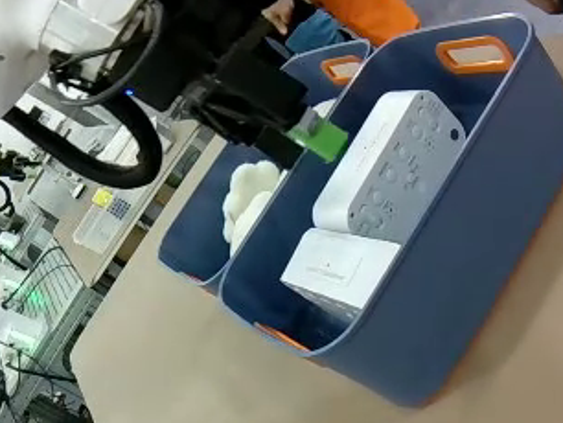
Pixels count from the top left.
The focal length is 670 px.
[request] Which sits in front relative to the camera, pixel (109, 418) or pixel (361, 320)?
(a) pixel (109, 418) (b) pixel (361, 320)
[reply] b
[request] Which one is closer to the lens, pixel (68, 251) or pixel (311, 81), in this image?
(a) pixel (68, 251) (b) pixel (311, 81)
[reply] b
[request] Estimate the depth separation of pixel (89, 331) relative to pixel (416, 127).
(a) 105.3cm (b) 31.7cm (c) 57.8cm (d) 17.4cm
[reply] c
[request] Tell me how far it is between pixel (311, 81) and pixel (89, 331).
(a) 336.1cm (b) 103.2cm (c) 186.2cm (d) 57.2cm
[reply] d
